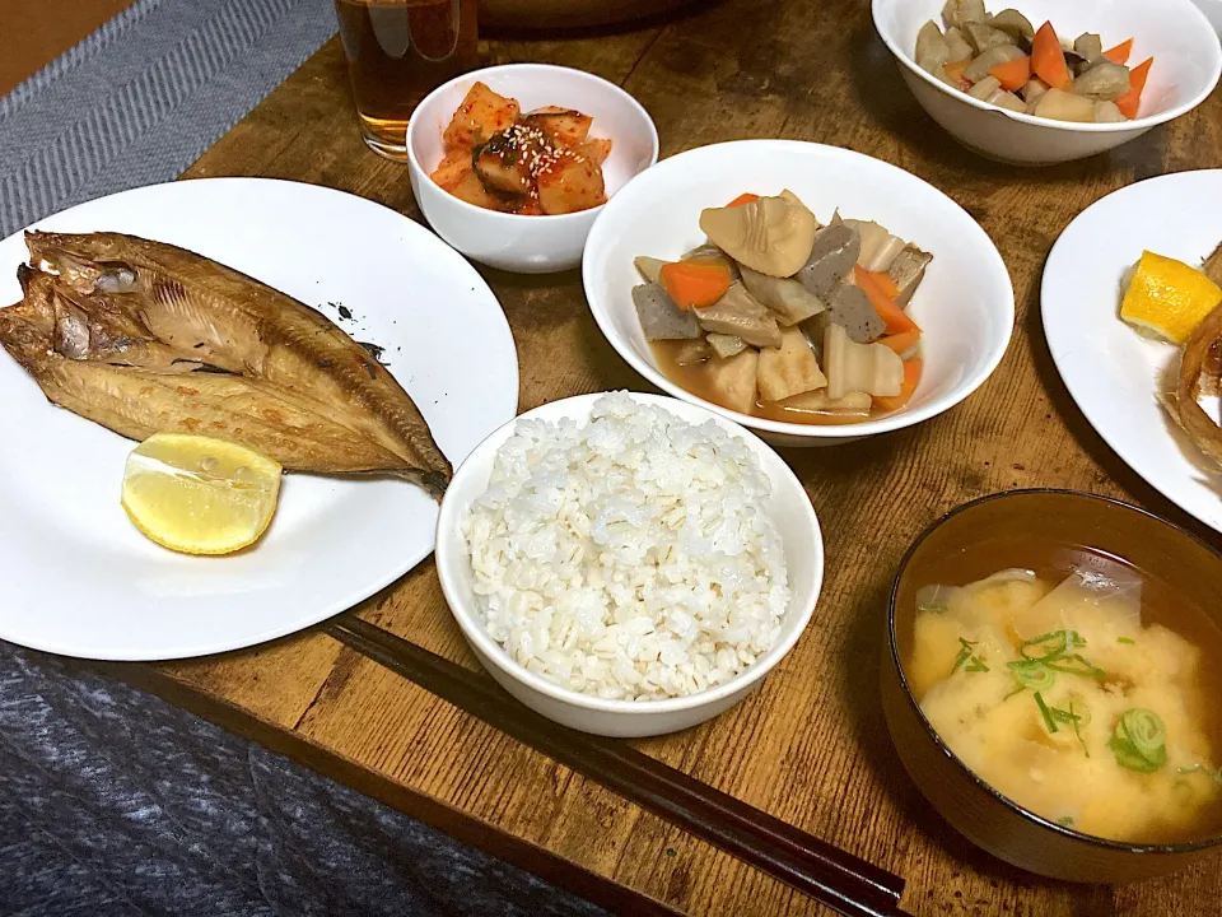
The distance from the camera to the bowl of white rice at pixel 628,561 is forty-three centimetres.
At full length, the white ceramic bowl at pixel 822,186 measures close to sixteen centimetres.
The span of the lemon slice at pixel 200,493 from edge to edge is five centimetres.
Between the simmered carrot slice at pixel 695,282 and the bowl of white rice at pixel 628,561, the distance is twelve centimetres.
